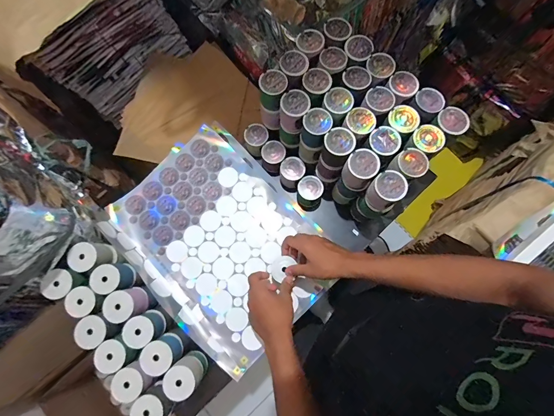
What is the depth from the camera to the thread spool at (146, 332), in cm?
55.3
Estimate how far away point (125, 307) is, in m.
0.533
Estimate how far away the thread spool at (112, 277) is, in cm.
57.4
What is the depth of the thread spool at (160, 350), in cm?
53.9
